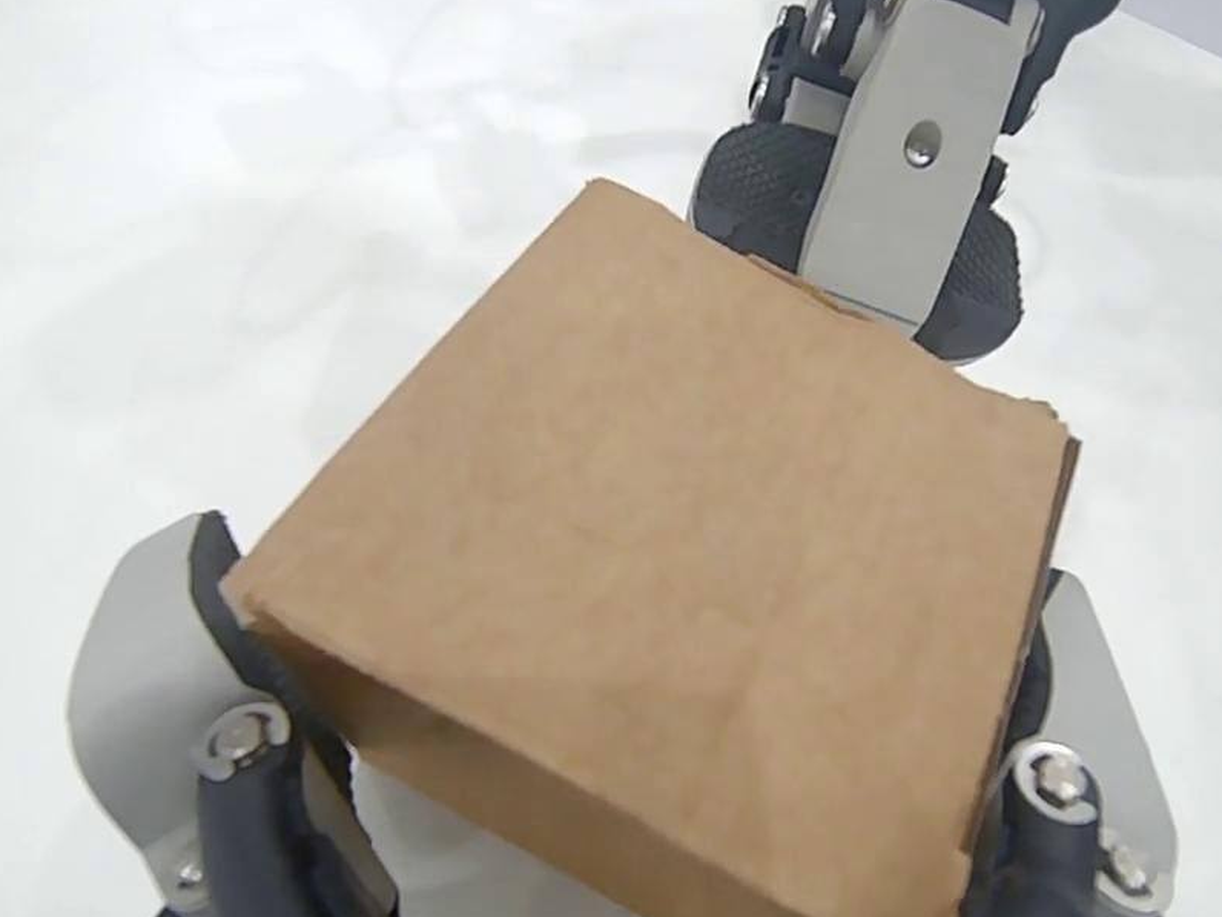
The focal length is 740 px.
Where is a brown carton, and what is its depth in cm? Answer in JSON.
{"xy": [671, 579], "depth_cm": 8.2}
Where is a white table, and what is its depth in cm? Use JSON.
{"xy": [29, 178], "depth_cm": 18.8}
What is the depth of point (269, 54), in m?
0.230
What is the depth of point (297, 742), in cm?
8.0
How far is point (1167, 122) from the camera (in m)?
0.347
